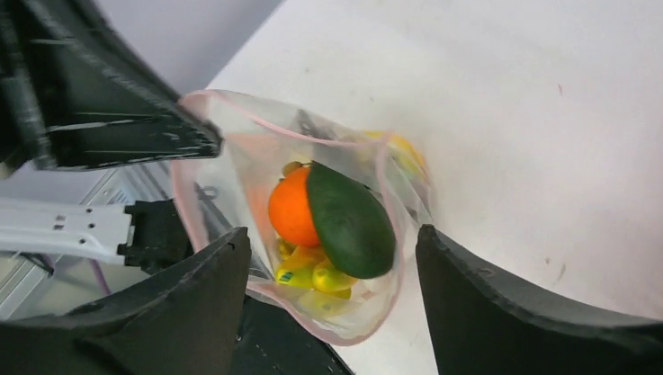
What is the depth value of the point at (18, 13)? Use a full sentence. Measured from the camera, the point at (18, 13) is 15.2 centimeters away.
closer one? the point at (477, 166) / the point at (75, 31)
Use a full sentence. Out of the point at (477, 166) and the point at (75, 31), closest to the camera is the point at (75, 31).
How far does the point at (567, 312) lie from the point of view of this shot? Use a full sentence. From the viewpoint of this photo, the point at (567, 312) is 6.7 centimeters away.
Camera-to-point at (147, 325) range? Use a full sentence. In this image, the depth of the point at (147, 325) is roughly 6.7 centimeters.
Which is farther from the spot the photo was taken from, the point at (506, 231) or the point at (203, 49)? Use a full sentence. In terms of distance to the camera, between the point at (506, 231) and the point at (203, 49) the larger belongs to the point at (203, 49).
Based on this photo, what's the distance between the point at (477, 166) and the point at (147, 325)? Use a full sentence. The segment joining the point at (477, 166) and the point at (147, 325) has a length of 45.2 centimeters.
